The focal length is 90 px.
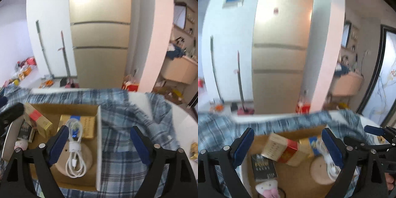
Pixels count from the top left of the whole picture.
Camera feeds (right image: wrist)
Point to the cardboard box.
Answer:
[264, 137]

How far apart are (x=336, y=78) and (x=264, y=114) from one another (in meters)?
1.124

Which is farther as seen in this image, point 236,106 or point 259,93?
point 236,106

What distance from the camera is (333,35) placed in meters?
0.886

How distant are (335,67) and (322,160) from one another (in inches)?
47.43

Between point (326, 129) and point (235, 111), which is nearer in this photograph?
point (326, 129)

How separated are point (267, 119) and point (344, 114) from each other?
0.341m

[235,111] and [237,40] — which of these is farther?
[235,111]

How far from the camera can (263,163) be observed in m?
0.154

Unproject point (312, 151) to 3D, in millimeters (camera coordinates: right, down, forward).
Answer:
(43, 132, 210)

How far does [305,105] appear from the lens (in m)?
1.322

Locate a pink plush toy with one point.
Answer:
(267,189)

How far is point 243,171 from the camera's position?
11.7 cm

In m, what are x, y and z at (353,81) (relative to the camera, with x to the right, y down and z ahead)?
(0.966, -0.312, 1.372)

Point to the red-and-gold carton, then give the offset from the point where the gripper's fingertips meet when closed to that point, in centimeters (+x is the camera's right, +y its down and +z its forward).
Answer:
[283, 148], offset (-1.0, 5.0, 2.2)

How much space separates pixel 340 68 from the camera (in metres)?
1.168

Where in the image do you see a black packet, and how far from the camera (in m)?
(264, 169), 0.143 m

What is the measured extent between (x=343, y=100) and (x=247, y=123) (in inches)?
92.07

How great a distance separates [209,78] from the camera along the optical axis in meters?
0.992

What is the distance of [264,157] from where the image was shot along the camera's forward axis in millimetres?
167

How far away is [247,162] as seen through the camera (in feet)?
0.508
